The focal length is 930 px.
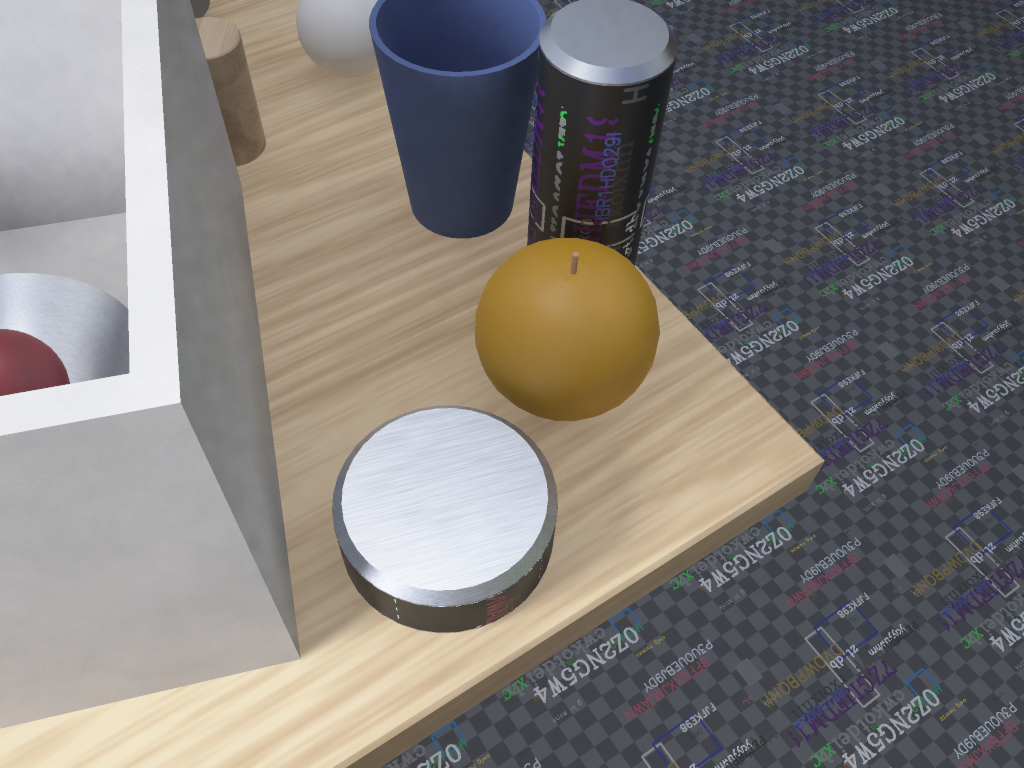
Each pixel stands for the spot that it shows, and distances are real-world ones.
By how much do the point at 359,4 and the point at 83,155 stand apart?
0.166 m

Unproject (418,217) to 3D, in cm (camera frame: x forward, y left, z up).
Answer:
(47.5, 4.8, 8.5)

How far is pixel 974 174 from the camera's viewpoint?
1632mm

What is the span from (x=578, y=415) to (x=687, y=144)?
138.0 cm

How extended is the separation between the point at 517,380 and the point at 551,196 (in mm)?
84

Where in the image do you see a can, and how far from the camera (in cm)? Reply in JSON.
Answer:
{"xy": [445, 518], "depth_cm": 34.3}

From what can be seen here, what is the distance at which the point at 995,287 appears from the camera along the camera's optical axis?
1479mm

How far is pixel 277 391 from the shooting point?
415 mm

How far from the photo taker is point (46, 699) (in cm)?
31.9

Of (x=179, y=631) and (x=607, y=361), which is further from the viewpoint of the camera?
(x=607, y=361)

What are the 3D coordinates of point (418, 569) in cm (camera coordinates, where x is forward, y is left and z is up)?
(33.1, 3.3, -6.6)

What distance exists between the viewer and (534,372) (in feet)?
1.192

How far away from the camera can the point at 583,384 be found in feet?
1.193

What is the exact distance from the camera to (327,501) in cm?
38.5

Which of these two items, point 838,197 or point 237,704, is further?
point 838,197

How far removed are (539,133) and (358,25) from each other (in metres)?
0.179

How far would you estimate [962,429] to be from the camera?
1321 mm

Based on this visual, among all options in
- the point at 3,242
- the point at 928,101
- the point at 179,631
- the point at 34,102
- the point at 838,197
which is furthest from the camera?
the point at 928,101
